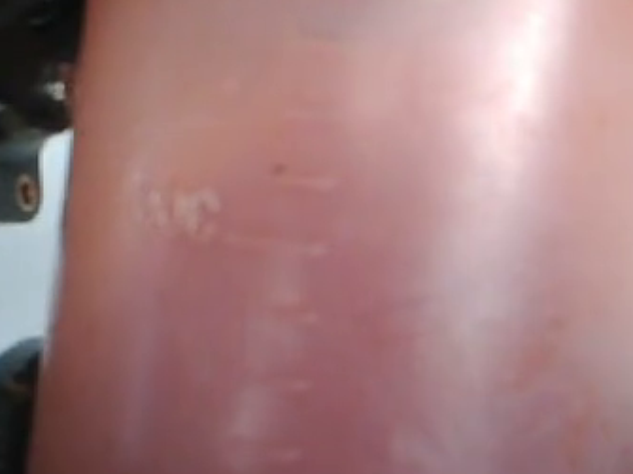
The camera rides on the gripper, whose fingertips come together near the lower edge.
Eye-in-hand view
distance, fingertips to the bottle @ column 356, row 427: 51 mm.
